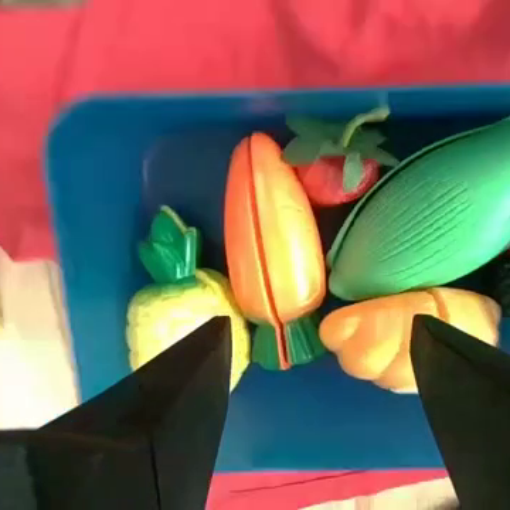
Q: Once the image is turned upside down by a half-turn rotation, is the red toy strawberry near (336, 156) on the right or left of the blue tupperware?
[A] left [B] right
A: A
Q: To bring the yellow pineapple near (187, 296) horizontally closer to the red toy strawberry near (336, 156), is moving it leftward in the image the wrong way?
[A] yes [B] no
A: A
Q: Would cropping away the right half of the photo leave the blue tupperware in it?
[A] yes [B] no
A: A
